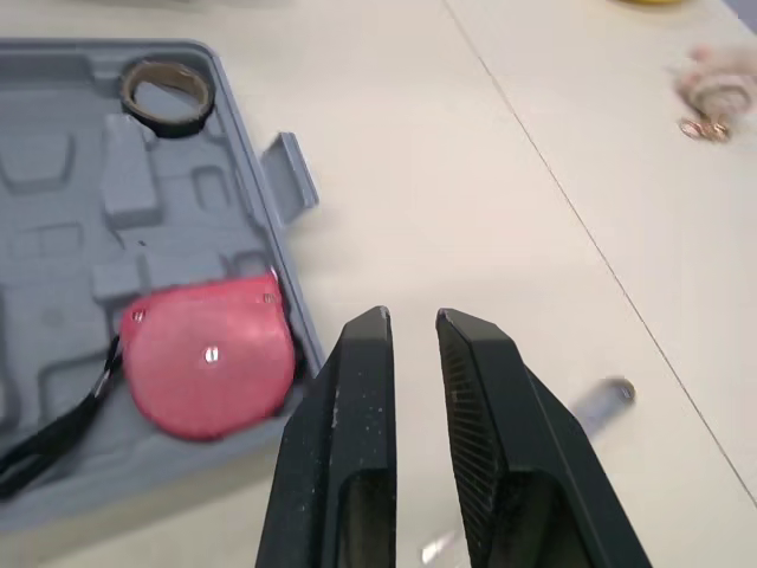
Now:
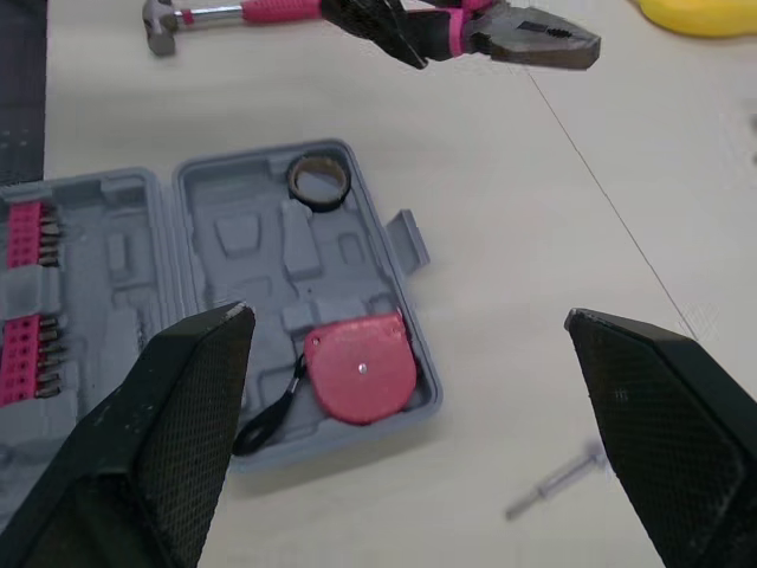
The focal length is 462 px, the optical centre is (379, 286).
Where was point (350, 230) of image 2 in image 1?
[211, 162]
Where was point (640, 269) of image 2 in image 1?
[578, 231]
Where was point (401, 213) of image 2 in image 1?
[280, 137]
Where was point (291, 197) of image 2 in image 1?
[124, 112]
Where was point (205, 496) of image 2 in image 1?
on the gripper
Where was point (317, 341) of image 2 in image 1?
[141, 315]
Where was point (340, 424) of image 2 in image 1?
[171, 441]
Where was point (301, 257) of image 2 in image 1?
[128, 193]
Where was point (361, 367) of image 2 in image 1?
[209, 353]
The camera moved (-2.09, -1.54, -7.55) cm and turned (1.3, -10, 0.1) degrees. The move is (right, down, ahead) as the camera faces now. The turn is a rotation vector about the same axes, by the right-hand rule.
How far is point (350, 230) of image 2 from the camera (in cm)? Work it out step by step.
Same point in image 1: (211, 162)
Lens distortion: small
With the camera's turn undone = (211, 162) rotated by (-1.3, 10, -0.1) degrees = (298, 179)
Shift in x = 298 - 350 = -52 px
Pixels from centre = 298 - 379 = -81 px
Depth = (focal length × move right - pixels from centre × move ahead) / shift = (462 × (-2.09) - (-81) × (-7.55)) / (-52) = (-965.58 - 611.55) / (-52) = -1577.13 / (-52) = 30.3 cm
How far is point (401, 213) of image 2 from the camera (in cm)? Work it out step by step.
Same point in image 1: (280, 137)
Lens distortion: small
With the camera's turn undone = (280, 137) rotated by (-1.3, 10, -0.1) degrees = (362, 152)
Shift in y = 152 - 213 = -61 px
Pixels from centre = 152 - 286 = -134 px
Depth = (focal length × move down - pixels from centre × move ahead) / shift = (462 × (-1.54) - (-134) × (-7.55)) / (-61) = (-711.48 - 1011.7) / (-61) = -1723.18 / (-61) = 28.2 cm
